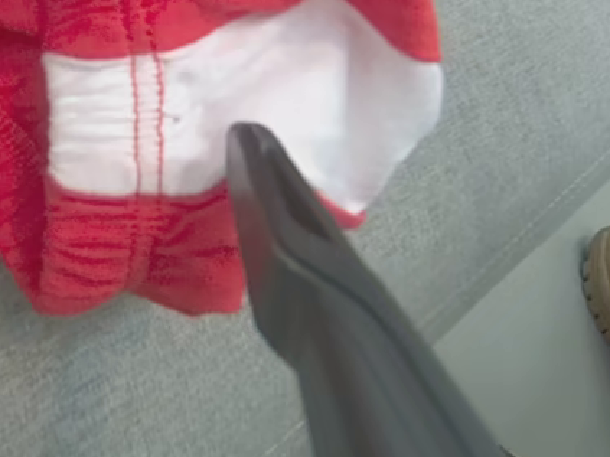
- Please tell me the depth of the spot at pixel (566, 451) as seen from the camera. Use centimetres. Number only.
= 82
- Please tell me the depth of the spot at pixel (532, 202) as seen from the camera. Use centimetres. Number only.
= 29
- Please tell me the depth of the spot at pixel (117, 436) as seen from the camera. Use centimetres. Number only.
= 15
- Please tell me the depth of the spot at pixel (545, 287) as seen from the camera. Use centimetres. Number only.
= 87
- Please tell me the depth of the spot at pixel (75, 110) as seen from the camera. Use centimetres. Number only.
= 10
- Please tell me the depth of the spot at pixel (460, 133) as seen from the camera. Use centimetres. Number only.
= 26
